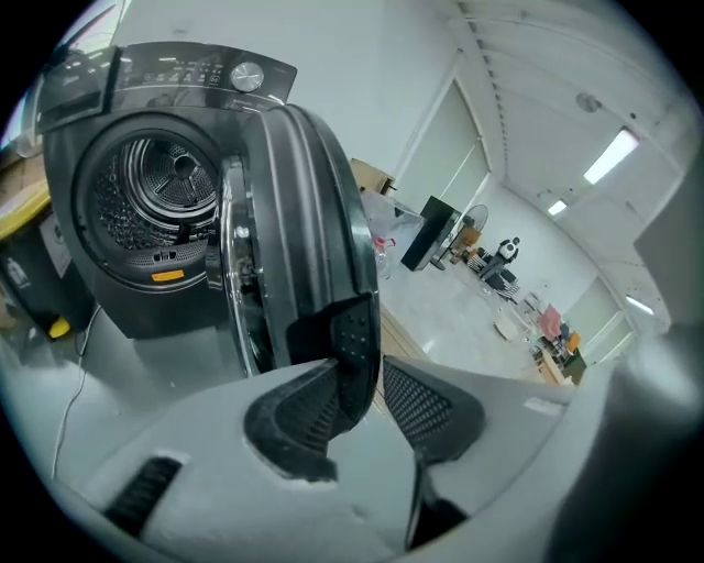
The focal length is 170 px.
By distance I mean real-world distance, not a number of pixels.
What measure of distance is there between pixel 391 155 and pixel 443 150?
4.162 feet

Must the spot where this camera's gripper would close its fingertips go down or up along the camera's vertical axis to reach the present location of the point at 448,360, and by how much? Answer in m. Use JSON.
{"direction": "down", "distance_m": 0.684}

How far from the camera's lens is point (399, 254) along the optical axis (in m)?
1.694

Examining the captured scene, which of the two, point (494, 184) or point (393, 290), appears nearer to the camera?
point (393, 290)

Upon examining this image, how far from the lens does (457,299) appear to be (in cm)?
237.7

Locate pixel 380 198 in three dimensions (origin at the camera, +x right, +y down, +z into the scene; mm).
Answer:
(202, -681, 1318)

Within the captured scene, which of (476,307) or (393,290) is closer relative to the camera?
(393,290)

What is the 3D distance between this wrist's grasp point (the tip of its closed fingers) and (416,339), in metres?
1.416

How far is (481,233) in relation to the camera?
401.7cm

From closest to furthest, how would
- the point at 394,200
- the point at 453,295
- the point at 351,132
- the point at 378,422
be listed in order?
the point at 378,422 → the point at 351,132 → the point at 394,200 → the point at 453,295

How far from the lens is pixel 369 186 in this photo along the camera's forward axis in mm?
1470

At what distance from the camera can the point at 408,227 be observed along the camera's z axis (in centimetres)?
141.9

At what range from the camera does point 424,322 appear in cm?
157.7

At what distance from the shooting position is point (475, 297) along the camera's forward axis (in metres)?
2.824

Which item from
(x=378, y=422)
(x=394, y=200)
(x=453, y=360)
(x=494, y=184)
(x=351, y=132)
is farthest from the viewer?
(x=494, y=184)

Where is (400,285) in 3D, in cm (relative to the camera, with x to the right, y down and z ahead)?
(54.1, 7.9, 196.1)

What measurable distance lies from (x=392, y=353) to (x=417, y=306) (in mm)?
931

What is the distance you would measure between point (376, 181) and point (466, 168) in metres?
2.589

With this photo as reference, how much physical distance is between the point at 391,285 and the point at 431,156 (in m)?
1.877

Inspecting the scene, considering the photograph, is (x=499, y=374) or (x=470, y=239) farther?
(x=470, y=239)

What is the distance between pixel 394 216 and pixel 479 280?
403.6 cm

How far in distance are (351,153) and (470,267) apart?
4.814m

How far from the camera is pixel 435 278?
2619mm

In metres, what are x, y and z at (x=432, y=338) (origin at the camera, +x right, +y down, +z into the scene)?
(0.731, 0.567, 1.454)

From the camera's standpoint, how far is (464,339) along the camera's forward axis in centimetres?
165.5

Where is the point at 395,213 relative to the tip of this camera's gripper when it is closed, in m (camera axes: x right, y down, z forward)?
(0.298, -0.560, 1.116)
